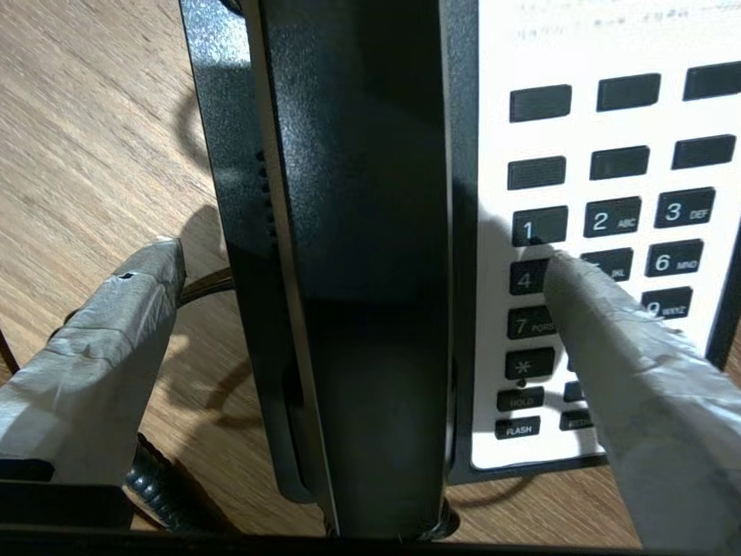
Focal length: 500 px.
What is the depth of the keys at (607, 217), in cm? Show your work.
Physical size ≈ 1.5 cm
Opposite edges: (585, 220), (639, 213)
Apparent size = √((639 - 585)² + (220 - 213)²) = 54 px
Distance = focal length × physical size / apparent size = 500 × 1.5 / 54 = 13.9 cm
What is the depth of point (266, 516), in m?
0.23
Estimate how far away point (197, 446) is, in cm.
21.4
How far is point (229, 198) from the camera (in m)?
0.12
